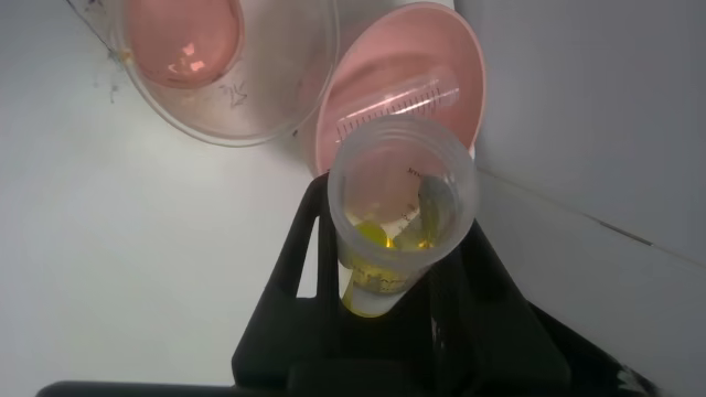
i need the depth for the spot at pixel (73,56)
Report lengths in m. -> 0.180 m
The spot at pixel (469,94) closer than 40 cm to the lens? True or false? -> true
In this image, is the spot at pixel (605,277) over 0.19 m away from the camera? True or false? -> true
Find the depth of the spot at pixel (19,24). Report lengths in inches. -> 6.5 in
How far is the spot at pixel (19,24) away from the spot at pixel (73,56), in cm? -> 2.1 cm
